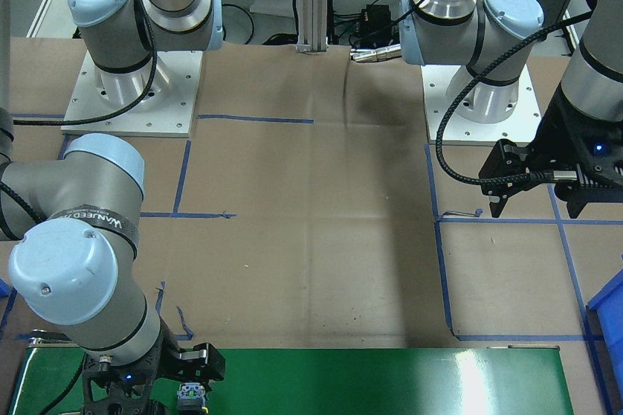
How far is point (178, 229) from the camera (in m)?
0.947
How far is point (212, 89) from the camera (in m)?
1.125
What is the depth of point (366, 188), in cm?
101.4
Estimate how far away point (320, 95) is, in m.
1.135
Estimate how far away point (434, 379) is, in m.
0.764
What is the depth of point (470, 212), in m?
0.989
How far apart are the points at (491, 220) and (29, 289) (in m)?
0.788
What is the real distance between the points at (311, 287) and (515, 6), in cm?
62.5
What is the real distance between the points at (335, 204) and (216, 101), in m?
0.363
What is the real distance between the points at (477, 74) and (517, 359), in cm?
57.4
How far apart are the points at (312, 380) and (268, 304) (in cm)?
18.4
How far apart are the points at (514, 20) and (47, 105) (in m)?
0.948
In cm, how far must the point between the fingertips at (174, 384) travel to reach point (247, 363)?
11.4
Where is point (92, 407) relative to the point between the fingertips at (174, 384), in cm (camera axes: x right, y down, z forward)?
-2.1, -2.0, -17.6
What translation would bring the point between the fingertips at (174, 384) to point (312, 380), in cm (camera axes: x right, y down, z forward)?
17.7, 1.0, 6.9
